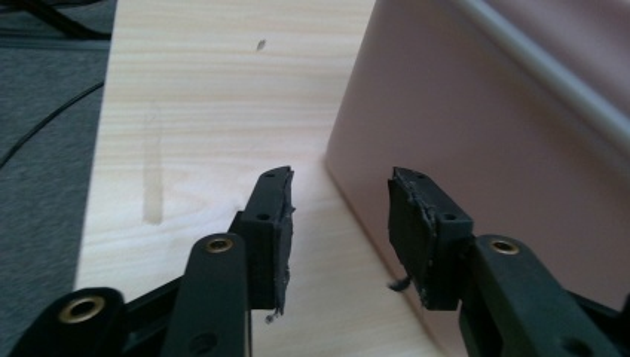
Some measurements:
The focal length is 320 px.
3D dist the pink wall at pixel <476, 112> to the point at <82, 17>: 151.4 cm
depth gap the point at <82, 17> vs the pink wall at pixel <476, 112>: 106.4 cm
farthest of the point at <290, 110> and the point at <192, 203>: the point at <290, 110>
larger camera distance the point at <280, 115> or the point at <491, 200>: the point at <280, 115>
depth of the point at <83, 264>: 15.4 cm
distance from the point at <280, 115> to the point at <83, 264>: 14.5 cm
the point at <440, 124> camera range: 12.5 cm
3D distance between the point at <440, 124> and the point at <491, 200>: 3.9 cm
